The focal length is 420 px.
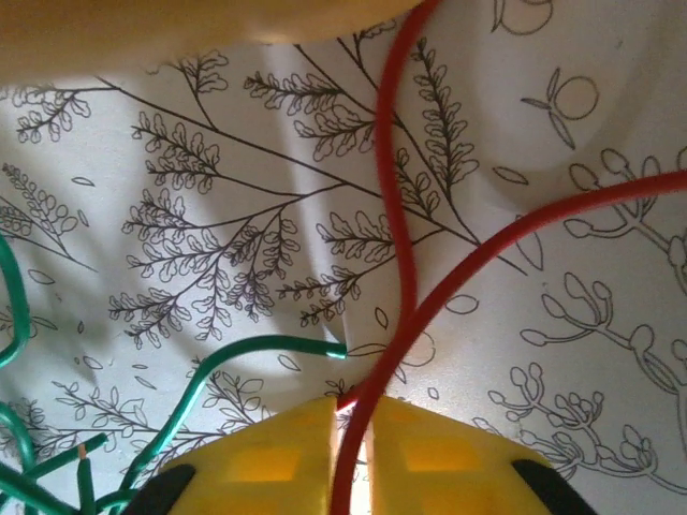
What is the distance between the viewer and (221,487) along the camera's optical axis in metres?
0.059

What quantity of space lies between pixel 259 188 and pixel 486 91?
4.5 cm

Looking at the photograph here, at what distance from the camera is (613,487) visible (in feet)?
0.298

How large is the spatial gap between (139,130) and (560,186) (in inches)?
3.16

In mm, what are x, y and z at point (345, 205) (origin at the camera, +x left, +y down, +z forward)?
(0, -10, 81)

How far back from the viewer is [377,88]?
0.240 feet

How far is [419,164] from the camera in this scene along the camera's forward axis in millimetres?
76

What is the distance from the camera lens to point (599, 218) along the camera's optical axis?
0.074 meters

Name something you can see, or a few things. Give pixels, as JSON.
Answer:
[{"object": "red cable", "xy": [391, 193]}]

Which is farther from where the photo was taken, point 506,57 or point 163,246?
point 163,246

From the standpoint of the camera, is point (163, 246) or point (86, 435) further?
point (86, 435)

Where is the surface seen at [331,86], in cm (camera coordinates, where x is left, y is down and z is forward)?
(0.3, -3.0, 7.4)

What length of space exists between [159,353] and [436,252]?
2.66 inches

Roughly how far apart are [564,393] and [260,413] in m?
0.067

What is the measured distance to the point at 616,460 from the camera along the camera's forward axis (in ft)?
0.291

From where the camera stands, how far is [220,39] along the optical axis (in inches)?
2.91

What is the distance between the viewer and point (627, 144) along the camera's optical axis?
0.230ft
